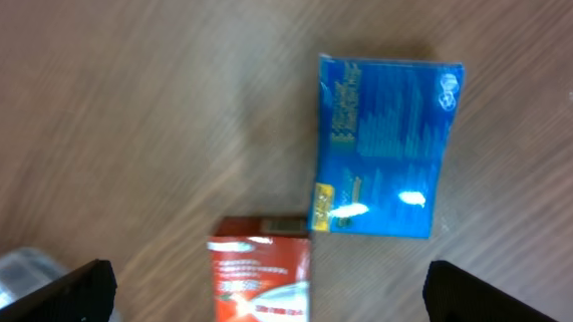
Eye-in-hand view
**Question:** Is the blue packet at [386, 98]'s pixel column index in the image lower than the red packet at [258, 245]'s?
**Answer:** no

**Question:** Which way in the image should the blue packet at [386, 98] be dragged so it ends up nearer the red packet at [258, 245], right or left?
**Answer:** left

